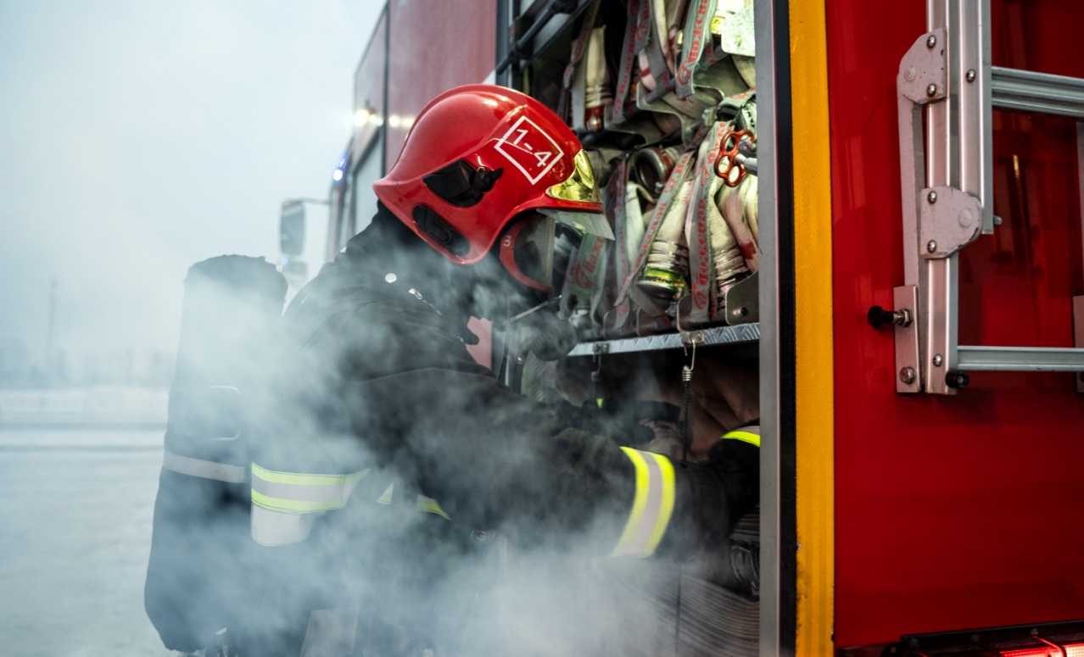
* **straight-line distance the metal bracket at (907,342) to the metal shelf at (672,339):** 20.4 in
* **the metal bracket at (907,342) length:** 4.3 in
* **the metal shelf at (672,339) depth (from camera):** 50.4 in
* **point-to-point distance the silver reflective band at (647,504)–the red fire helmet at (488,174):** 22.7 in
